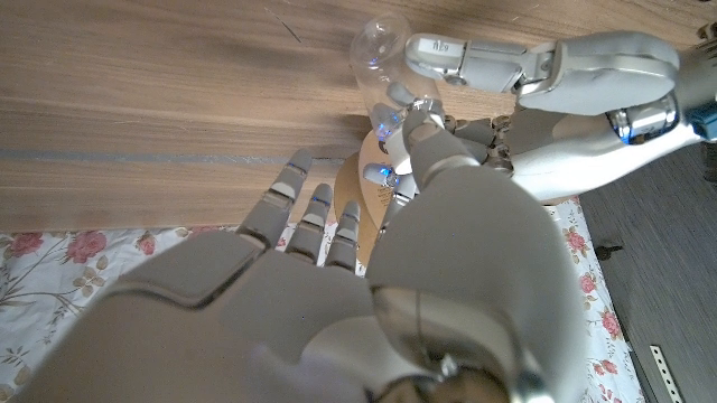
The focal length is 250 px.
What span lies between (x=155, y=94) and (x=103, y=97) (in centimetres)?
4.9

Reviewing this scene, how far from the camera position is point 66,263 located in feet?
1.555

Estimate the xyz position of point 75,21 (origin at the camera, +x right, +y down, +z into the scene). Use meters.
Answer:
(-0.228, -0.138, 0.198)

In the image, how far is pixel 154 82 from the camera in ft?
0.821

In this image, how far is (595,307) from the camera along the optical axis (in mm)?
793

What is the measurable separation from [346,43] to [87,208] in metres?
0.508

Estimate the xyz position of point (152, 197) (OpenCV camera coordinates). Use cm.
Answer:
(-35.8, -2.0, 42.4)

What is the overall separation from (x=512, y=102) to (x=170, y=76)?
0.423m

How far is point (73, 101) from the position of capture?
25.5 centimetres

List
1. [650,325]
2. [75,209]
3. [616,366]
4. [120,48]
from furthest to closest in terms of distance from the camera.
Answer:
[650,325]
[616,366]
[75,209]
[120,48]

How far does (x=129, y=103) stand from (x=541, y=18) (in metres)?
0.440

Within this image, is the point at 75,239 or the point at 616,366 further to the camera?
the point at 616,366

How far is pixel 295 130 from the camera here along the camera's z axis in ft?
1.115

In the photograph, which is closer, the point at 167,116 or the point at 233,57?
the point at 233,57

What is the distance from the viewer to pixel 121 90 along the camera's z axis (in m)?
0.252

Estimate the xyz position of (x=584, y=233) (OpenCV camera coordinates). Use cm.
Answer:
(76.6, 7.4, 86.3)

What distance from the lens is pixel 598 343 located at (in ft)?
2.496

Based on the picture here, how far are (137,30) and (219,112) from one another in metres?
0.093

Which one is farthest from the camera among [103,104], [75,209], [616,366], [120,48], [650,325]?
[650,325]

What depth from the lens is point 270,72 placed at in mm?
260

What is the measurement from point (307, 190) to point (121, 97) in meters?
0.279

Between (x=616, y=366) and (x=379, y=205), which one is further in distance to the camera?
(x=616, y=366)

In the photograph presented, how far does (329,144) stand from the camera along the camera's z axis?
379 millimetres
